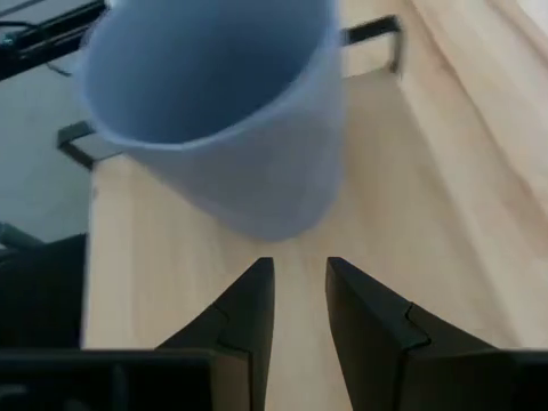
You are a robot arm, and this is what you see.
Q1. how far is it the surface at (360, 384) to the surface at (257, 265)
Give it in centimeters. Answer in a sentence.
A1. Going straight from the surface at (360, 384) to the surface at (257, 265) covers 3.8 centimeters.

Q2. For this image, determine the depth of the surface at (77, 223). Give it in centimeters. Answer in a sentence.
A2. From where the picture was taken, the surface at (77, 223) is about 119.4 centimeters away.

Q3. What is the Euclidean distance between the surface at (40, 161) and the surface at (77, 223)? Give it in centimeters. Answer in a sentence.
A3. The direct distance between the surface at (40, 161) and the surface at (77, 223) works out to 38.5 centimeters.

Q4. Could you check if the surface at (257, 265) is closer to the camera than 20 centimeters? (yes/no)
A4. Yes.

Q5. Which is further off, the surface at (163, 209) or the surface at (40, 161)? Answer in a sentence.
A5. From the camera's viewpoint, the farther of the surface at (163, 209) and the surface at (40, 161) is the surface at (40, 161).

